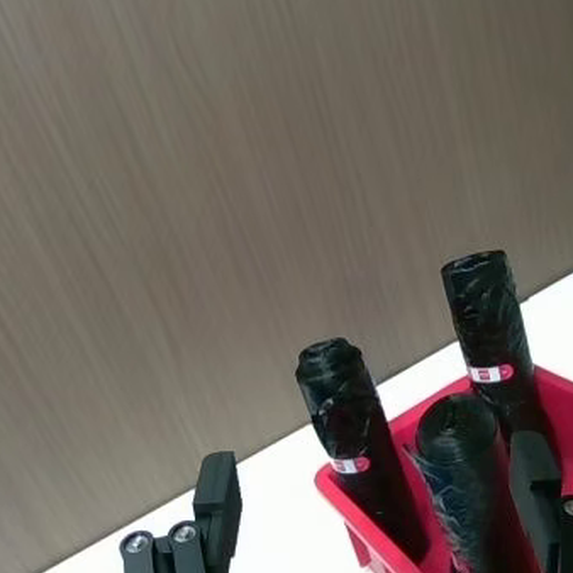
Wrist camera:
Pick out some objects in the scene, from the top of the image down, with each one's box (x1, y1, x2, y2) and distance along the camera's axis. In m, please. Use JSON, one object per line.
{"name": "black plastic bag roll", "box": [441, 251, 549, 442], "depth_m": 0.429}
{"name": "black plastic bag roll", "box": [295, 337, 429, 561], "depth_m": 0.387}

